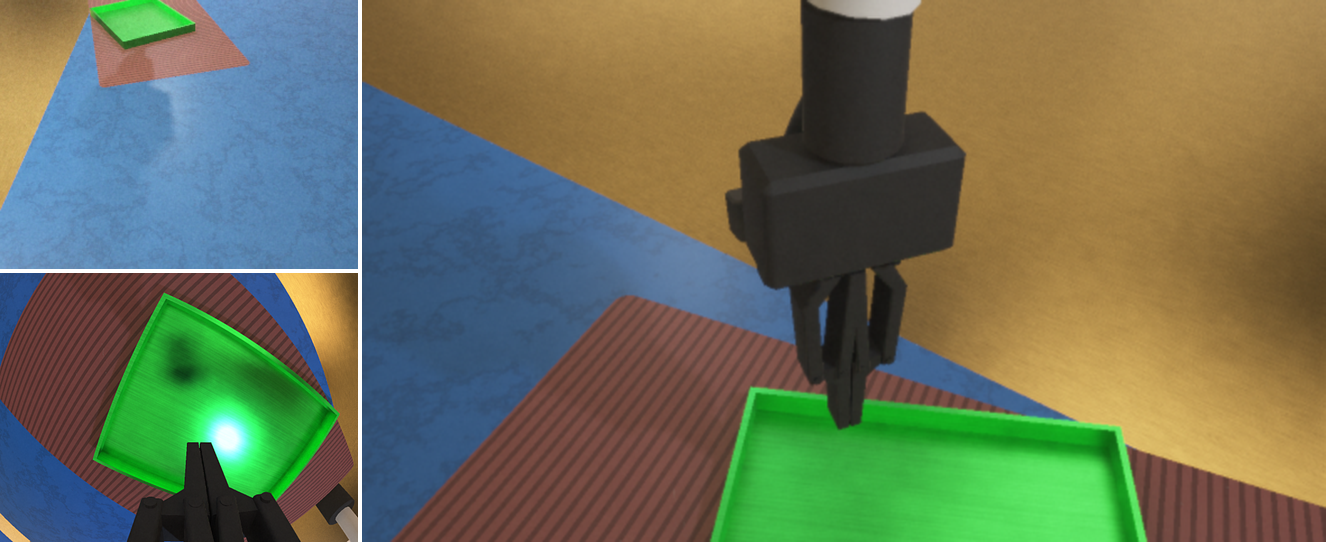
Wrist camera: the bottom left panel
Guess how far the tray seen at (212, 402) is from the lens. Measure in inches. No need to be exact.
The camera is 8in from the tray seen at (212, 402).

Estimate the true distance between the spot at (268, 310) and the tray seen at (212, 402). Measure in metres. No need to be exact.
It comes to 0.13m.

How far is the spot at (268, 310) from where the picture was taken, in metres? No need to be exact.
0.18m.

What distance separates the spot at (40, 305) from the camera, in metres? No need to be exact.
The depth is 0.17m.

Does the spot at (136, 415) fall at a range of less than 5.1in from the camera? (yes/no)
no

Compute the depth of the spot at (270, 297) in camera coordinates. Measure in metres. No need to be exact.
Roughly 0.17m from the viewpoint.

